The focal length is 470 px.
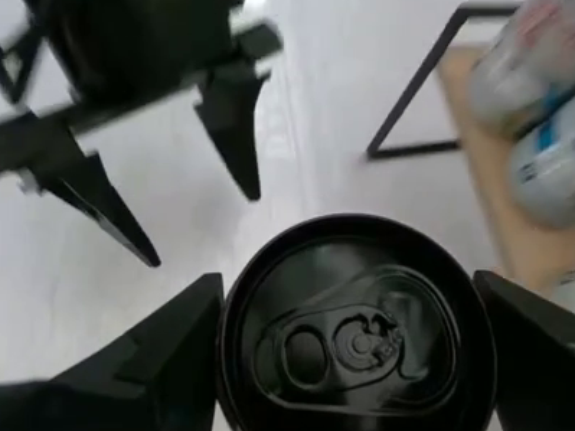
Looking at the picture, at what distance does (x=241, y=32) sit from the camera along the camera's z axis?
268 millimetres

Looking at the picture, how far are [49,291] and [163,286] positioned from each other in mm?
82

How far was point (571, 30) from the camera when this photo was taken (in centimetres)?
20.6

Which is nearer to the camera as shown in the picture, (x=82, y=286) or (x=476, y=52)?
(x=476, y=52)

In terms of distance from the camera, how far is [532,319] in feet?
0.255

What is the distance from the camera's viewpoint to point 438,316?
92 millimetres

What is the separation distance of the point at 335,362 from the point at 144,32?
0.180 metres

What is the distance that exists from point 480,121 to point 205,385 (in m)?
0.251

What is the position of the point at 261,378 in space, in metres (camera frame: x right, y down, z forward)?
(-0.005, 0.031, 0.088)

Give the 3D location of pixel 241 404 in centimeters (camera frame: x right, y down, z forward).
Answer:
(-0.8, 3.5, 8.5)

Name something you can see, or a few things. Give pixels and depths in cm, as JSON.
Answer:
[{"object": "canned beverage", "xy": [349, 345], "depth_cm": 9.0}]

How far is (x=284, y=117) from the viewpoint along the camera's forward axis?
0.438 meters

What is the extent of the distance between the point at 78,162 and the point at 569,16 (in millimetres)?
227

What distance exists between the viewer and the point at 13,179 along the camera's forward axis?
14.83 inches

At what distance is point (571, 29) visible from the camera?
20.5 centimetres

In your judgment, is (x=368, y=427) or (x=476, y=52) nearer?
(x=368, y=427)

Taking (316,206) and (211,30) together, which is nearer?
(211,30)

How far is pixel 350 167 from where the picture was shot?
429 mm
